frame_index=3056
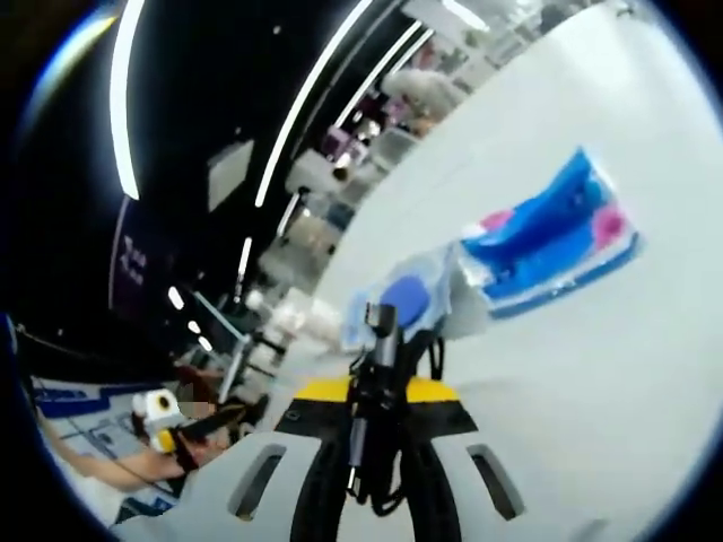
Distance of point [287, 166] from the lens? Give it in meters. Around 4.78 metres
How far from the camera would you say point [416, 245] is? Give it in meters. Around 0.37 metres
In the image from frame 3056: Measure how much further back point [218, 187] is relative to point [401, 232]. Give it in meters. Around 2.31 metres
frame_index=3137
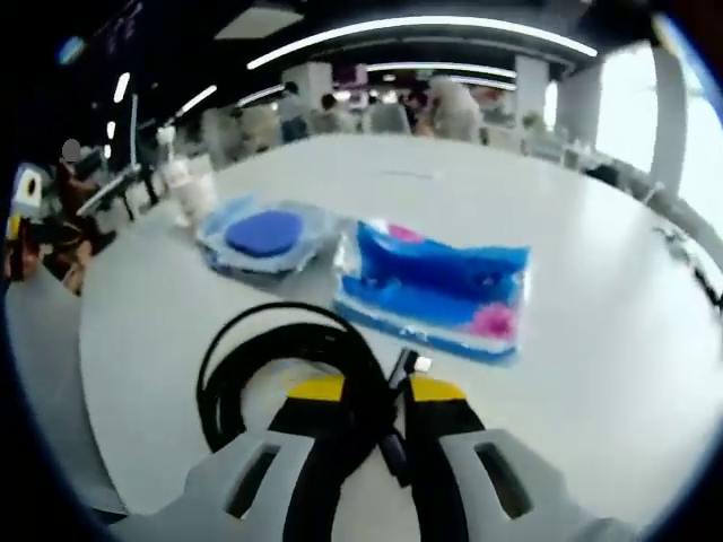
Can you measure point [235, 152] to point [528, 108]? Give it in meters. Around 6.07 metres
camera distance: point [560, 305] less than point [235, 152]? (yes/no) Yes
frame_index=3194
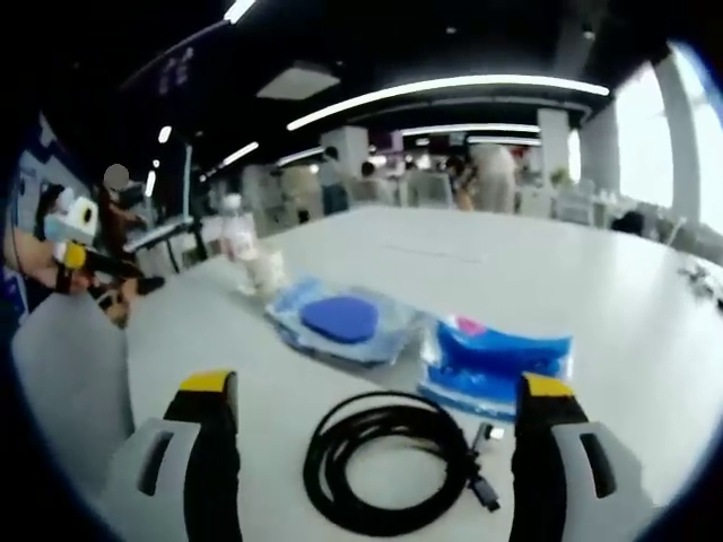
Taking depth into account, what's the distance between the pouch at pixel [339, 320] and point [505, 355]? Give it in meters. Around 0.18 metres
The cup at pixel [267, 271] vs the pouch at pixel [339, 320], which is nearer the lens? The pouch
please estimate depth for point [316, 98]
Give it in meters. Around 3.51 metres
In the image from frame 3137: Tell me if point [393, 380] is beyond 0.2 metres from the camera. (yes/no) No
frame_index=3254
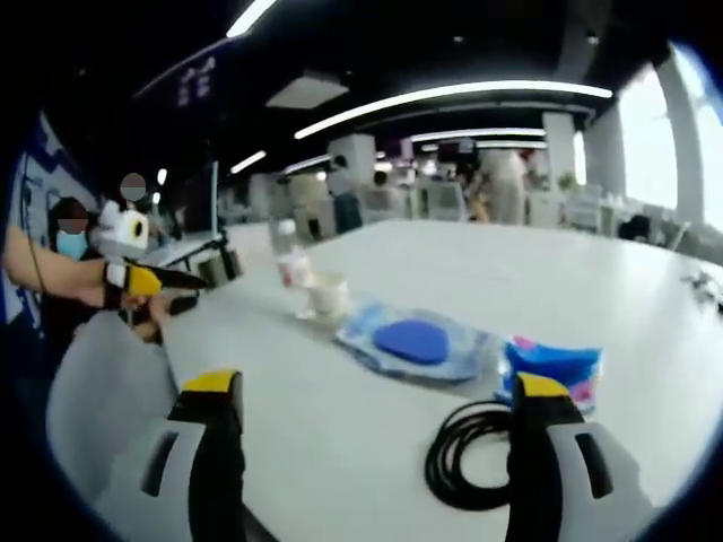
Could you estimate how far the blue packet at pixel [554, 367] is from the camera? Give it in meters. Around 0.20 metres
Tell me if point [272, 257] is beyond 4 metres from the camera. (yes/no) No
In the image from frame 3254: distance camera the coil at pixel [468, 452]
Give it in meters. Around 0.16 metres
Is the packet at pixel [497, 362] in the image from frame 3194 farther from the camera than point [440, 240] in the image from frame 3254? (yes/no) No
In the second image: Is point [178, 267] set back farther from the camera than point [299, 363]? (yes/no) Yes
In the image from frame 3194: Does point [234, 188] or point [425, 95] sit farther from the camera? Point [234, 188]
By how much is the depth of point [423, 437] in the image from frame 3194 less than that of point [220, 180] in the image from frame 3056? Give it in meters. 2.58 metres
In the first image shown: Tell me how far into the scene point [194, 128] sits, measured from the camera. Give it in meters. Around 1.77 metres
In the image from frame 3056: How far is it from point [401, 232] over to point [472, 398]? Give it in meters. Around 0.37 metres
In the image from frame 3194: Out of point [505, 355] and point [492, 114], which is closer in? Point [505, 355]
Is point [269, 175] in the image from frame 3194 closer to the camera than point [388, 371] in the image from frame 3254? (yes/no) No
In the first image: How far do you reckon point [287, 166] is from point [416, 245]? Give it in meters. Around 5.37 metres
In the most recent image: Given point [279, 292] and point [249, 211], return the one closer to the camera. Point [279, 292]
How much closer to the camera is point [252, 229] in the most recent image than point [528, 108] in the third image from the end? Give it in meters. 1.27 metres
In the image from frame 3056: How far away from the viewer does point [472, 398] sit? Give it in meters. Around 0.14 metres
